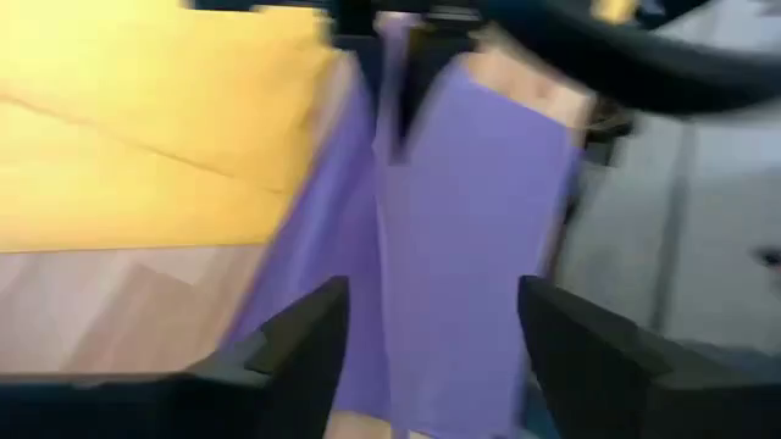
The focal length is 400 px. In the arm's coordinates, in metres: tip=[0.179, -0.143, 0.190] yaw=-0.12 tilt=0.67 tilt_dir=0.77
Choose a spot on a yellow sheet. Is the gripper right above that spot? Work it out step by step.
Yellow sheet: pixel (159, 92)
Going straight down, the gripper lands at: (285, 287)
Gap right in the picture ≈ -0.090 m
Gap up in the picture ≈ 0.130 m
Picture right, in the arm's axes = (cos(yaw), sin(yaw)) = (cos(-0.12), sin(-0.12)) = (0.993, -0.120)
Picture up, in the arm's axes = (-sin(yaw), cos(yaw)) = (0.120, 0.993)
Move = gap right * picture right + gap up * picture up = -0.090 * (0.993, -0.120) + 0.130 * (0.120, 0.993) = (-0.074, 0.140) m
New position = tip + move = (0.179, -0.143) + (-0.074, 0.140) = (0.105, -0.003) m
Length of the move = sqrt((-0.074)^2 + 0.140^2) = 0.158 m
Lined up (within 0.02 m)? 0.158 >= 0.02, so no
